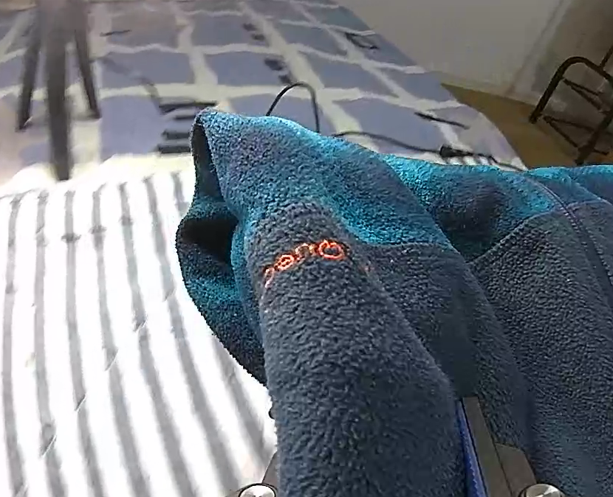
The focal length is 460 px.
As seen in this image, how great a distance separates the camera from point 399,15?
5.345 ft

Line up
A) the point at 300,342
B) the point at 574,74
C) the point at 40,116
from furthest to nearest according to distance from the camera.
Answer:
1. the point at 574,74
2. the point at 40,116
3. the point at 300,342

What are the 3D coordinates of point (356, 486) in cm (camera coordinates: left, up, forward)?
(-0.7, -3.7, 6.4)

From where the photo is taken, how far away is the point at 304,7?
875 millimetres

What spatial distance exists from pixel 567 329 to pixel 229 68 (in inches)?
20.32

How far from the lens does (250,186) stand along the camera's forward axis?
11.2cm

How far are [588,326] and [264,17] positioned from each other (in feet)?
2.578

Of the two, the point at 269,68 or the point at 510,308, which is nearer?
the point at 510,308

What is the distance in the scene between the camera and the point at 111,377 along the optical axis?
231 mm

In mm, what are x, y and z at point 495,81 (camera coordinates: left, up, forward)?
(-911, 875, 2035)

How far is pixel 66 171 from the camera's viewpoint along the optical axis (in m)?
0.336

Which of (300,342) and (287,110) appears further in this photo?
(287,110)

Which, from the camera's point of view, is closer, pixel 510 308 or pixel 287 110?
pixel 510 308

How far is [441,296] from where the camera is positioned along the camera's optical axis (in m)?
0.104

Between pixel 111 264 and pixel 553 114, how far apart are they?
2337 millimetres

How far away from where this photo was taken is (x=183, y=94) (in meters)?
0.453

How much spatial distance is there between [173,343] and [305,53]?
0.516 m

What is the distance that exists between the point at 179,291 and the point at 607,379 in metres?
0.248

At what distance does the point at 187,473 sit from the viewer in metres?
0.201

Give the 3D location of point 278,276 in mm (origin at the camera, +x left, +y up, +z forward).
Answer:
(6, -6, 90)

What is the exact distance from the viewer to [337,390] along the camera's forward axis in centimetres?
7.3

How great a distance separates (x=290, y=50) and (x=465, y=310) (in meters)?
0.612

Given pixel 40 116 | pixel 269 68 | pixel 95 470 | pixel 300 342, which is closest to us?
pixel 300 342
